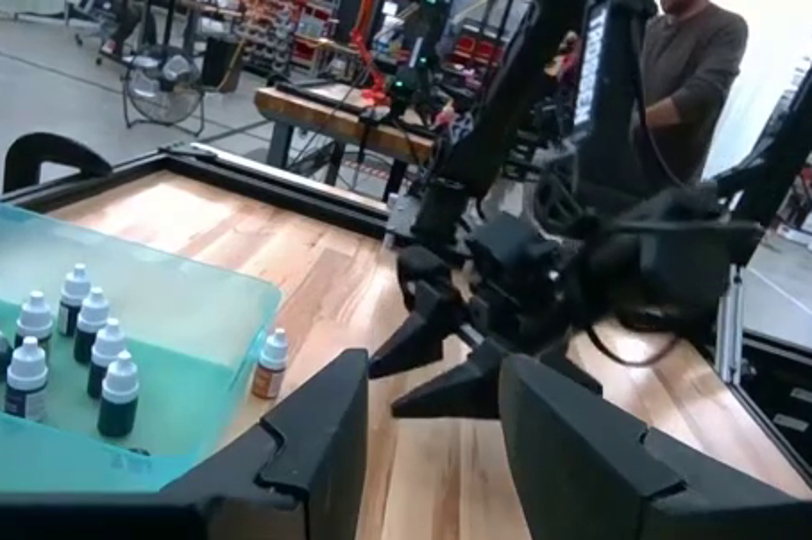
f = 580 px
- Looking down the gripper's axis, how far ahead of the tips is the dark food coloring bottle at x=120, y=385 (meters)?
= 0.171
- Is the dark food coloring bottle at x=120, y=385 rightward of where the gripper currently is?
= no
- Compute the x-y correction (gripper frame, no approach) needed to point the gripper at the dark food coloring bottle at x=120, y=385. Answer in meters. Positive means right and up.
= (-0.154, -0.100)
